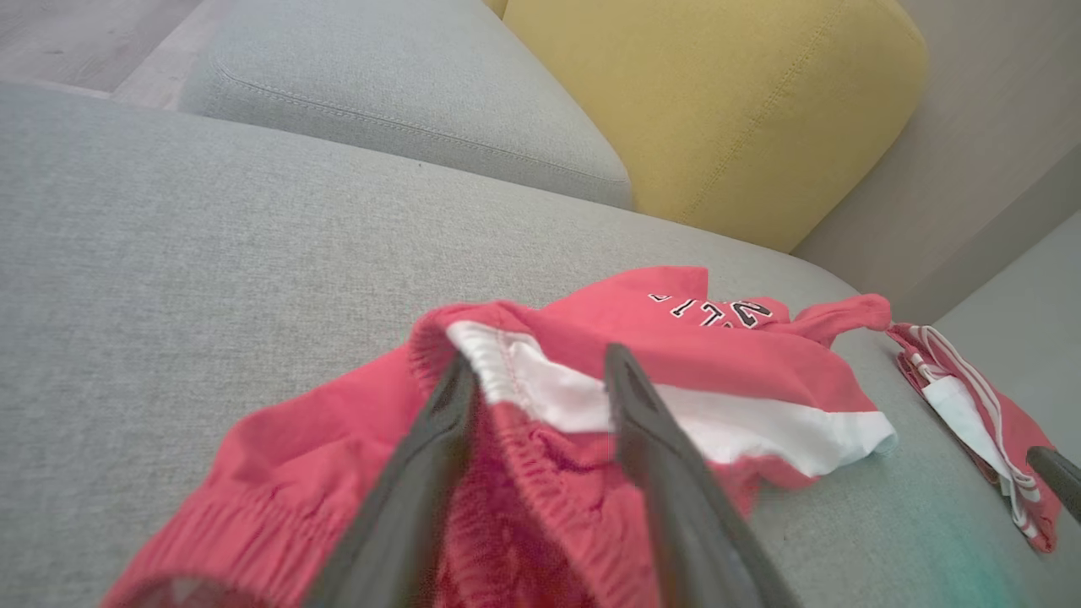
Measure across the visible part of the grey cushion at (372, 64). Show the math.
Real span: about 48.9 cm
Opposite edges: (220, 31), (582, 111)
Span in pixels = sqrt((582 - 220)^2 + (111 - 31)^2) = 371 px
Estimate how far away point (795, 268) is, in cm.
49.5
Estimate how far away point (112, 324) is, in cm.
13.1
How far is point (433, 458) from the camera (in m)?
0.074
